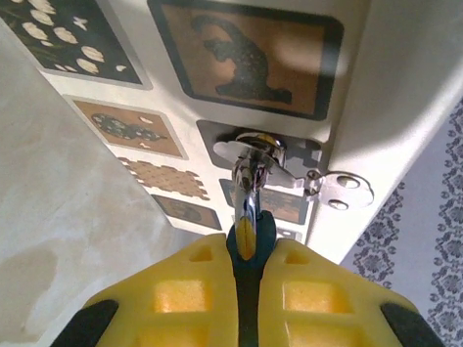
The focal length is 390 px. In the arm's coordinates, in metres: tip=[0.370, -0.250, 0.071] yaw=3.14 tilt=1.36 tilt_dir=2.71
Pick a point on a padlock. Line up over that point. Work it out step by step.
Padlock: pixel (253, 147)
Spot straight below the gripper: (46, 210)
Offset right in the image ≈ 0.017 m
Offset up in the image ≈ 0.023 m
Image right, in the arm's axes = (cos(yaw), sin(yaw)) = (cos(3.14), sin(3.14)) = (-1.000, 0.002)
Image up, in the arm's axes = (-sin(yaw), cos(yaw)) = (-0.002, -1.000)
Move = offset right × image right + offset up × image up = 0.017 × (-1.000, 0.002) + 0.023 × (-0.002, -1.000) = (-0.017, -0.023) m
Goal = tip + move = (0.370, -0.250) + (-0.017, -0.023) = (0.353, -0.273) m
Length of the move = √((-0.017)² + (-0.023)²) = 0.029 m
Already lined up (within 0.02 m)? 0.029 ≥ 0.02, so no
